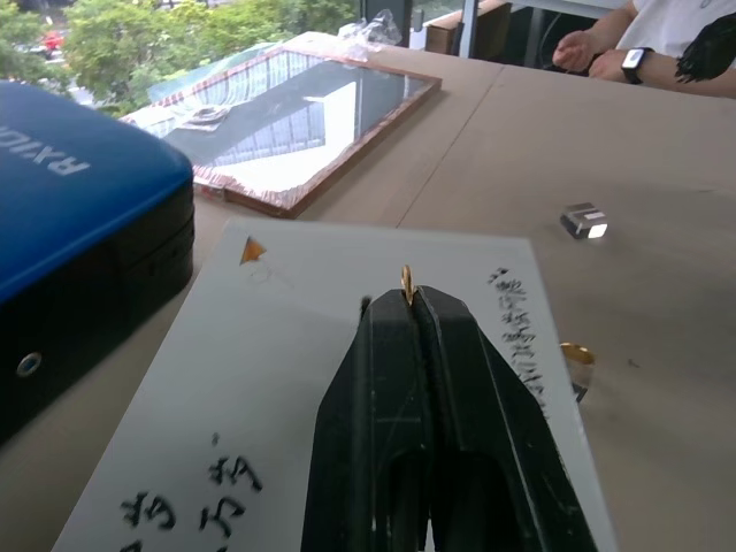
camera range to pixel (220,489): 11.3 centimeters
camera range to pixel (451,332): 7.3 centimeters
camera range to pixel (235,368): 13.7 centimeters
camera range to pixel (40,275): 22.4 centimeters
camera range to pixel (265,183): 43.4 centimeters
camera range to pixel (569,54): 97.6 centimeters
